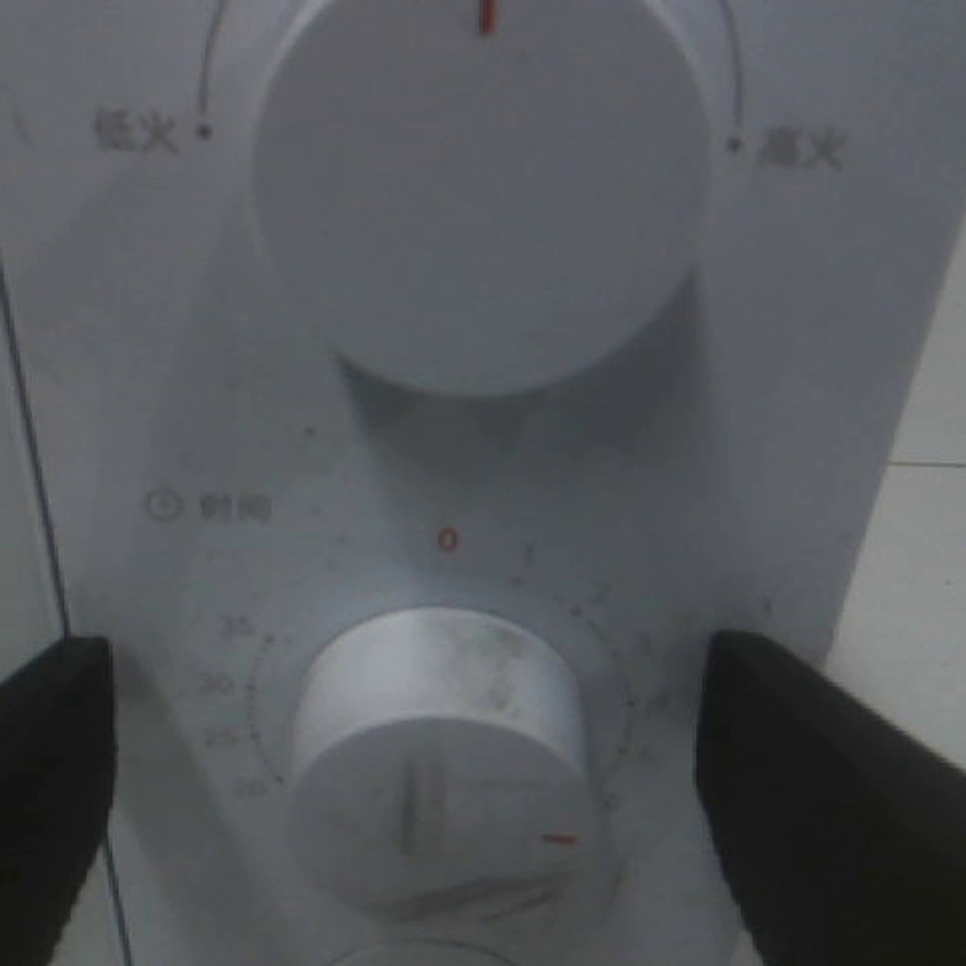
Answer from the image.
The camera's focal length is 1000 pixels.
How wide is the timer knob where the fingers would close on it in cm? Write numbers in words.
=> Four centimetres.
What is the depth value of the timer knob in cm? Write numbers in words.
=> Eleven centimetres.
